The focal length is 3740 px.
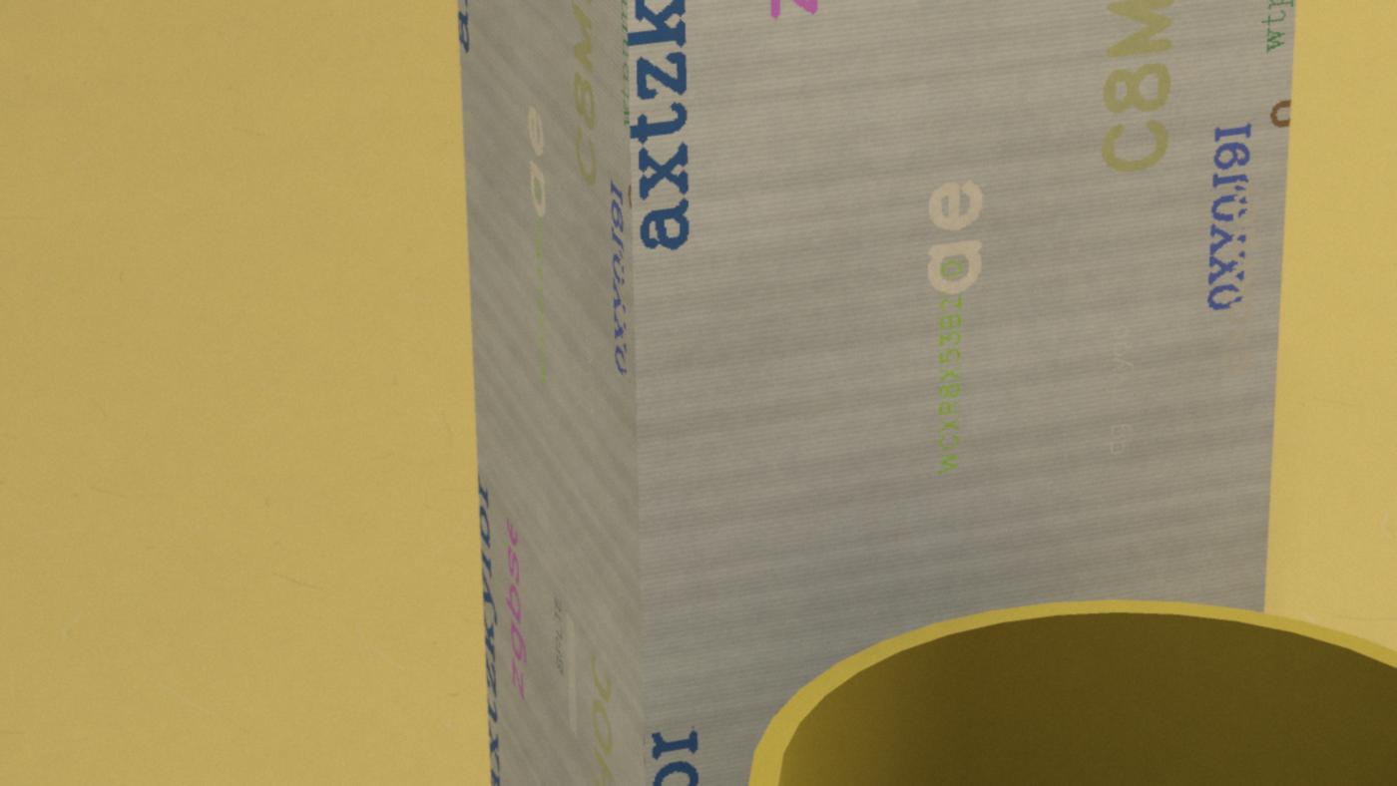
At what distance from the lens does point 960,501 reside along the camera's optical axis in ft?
1.393

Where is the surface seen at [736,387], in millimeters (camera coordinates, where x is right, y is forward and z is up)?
(4, 410, 1)

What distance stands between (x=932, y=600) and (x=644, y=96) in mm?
73

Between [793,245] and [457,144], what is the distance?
1.485 feet

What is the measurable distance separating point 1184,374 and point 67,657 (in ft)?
0.854

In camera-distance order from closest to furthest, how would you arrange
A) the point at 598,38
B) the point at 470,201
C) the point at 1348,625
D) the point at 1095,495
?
1. the point at 598,38
2. the point at 1095,495
3. the point at 470,201
4. the point at 1348,625

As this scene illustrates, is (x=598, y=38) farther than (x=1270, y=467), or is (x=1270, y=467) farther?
(x=1270, y=467)

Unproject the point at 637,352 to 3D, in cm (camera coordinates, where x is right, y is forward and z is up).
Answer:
(-0.7, 40.5, 0.4)

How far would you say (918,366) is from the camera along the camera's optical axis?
41.6cm

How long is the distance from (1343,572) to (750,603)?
251mm

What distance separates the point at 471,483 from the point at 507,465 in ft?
0.708

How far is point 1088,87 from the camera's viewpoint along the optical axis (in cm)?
40.9

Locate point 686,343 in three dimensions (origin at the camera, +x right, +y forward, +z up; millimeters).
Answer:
(-1, 406, 5)

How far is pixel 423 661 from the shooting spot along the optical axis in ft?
2.044

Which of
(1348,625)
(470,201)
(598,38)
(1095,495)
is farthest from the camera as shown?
(1348,625)

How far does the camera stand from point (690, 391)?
40.8 cm

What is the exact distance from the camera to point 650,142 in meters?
0.395

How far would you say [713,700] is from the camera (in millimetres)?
425

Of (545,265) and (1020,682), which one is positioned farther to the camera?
(545,265)

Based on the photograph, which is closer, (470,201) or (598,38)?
(598,38)

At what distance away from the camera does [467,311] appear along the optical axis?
761 mm

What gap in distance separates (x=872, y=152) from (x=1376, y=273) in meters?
0.388

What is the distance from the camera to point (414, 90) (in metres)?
0.886
